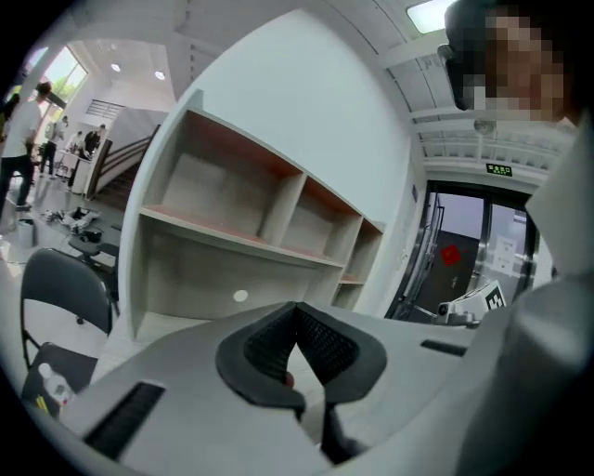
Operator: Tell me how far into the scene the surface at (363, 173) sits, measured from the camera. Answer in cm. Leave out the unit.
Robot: 67.5
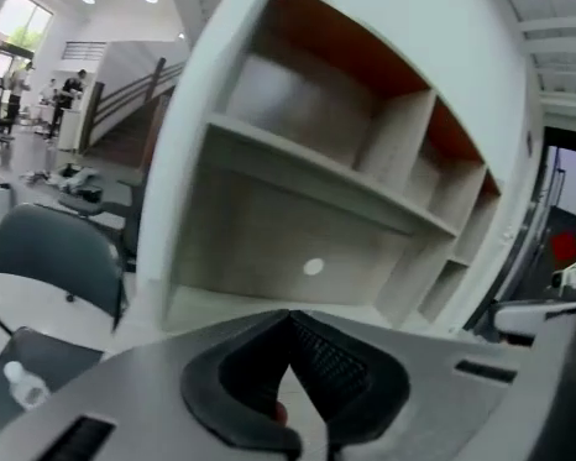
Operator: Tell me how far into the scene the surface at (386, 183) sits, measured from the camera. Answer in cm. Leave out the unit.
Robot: 30.9
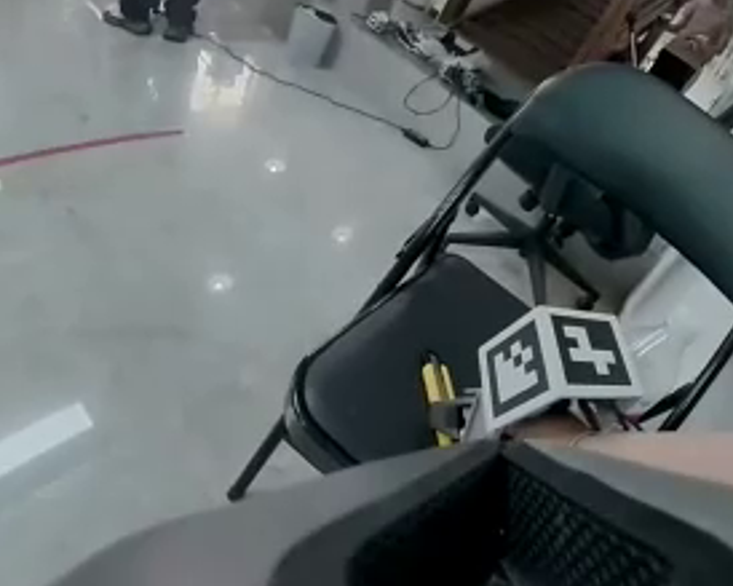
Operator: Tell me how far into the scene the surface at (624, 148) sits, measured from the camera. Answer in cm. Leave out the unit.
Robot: 41.8
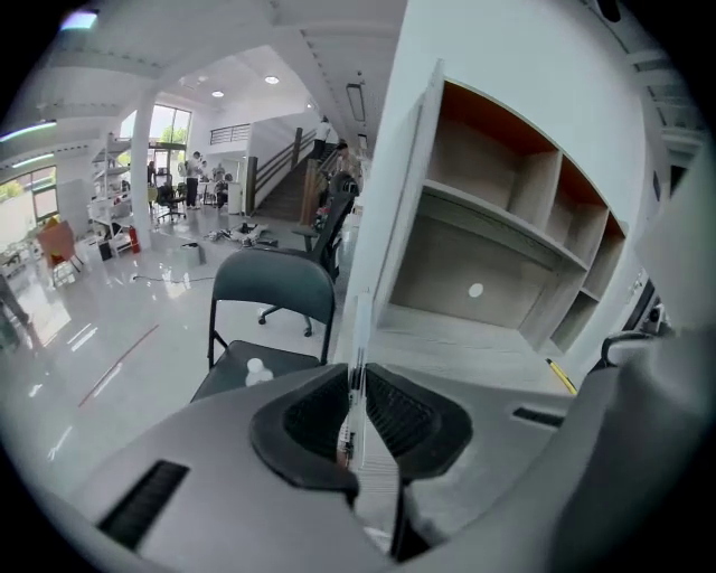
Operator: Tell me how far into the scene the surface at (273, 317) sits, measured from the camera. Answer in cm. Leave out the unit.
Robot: 129.1
